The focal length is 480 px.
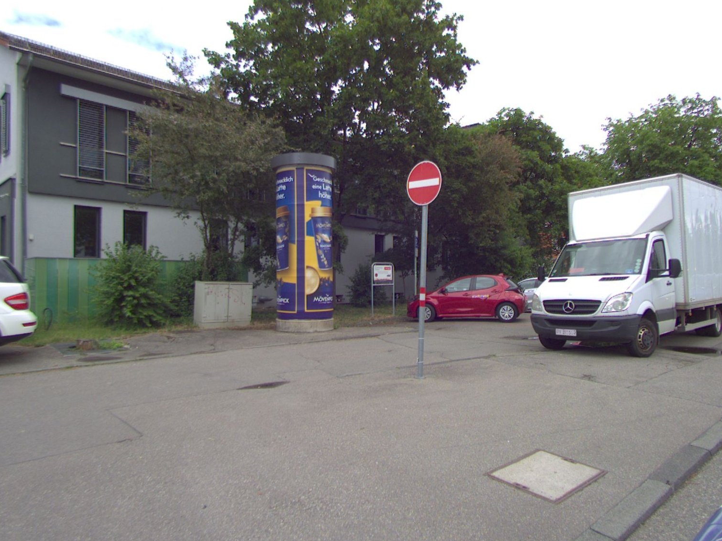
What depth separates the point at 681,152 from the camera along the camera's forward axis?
134 feet

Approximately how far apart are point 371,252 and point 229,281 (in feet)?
42.3

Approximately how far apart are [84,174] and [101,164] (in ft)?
2.99

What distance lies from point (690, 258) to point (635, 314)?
2316 mm

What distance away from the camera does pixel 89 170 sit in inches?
614

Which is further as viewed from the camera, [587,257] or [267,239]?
[267,239]

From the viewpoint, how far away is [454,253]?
22.9 meters

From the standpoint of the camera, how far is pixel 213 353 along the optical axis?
873 centimetres

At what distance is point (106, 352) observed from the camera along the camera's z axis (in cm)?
887

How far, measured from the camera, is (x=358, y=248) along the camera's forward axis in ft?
79.5

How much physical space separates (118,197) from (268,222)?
5217 millimetres

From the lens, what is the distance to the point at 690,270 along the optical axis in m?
9.42

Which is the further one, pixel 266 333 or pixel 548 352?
pixel 266 333

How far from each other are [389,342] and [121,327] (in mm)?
6430

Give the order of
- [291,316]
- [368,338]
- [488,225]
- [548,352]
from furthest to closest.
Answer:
[488,225] → [291,316] → [368,338] → [548,352]

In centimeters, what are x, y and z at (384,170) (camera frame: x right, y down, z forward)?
(76, -310, 1544)

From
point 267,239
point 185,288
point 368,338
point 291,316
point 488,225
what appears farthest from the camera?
point 488,225

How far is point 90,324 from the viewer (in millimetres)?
11561

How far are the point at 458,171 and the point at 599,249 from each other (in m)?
9.64

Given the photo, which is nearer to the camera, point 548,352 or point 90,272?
point 548,352

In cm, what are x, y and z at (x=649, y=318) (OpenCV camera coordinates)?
(513, 83, 855)

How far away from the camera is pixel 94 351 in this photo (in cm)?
880

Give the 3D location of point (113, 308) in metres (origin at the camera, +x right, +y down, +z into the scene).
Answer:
(-6.10, 0.89, 11.63)
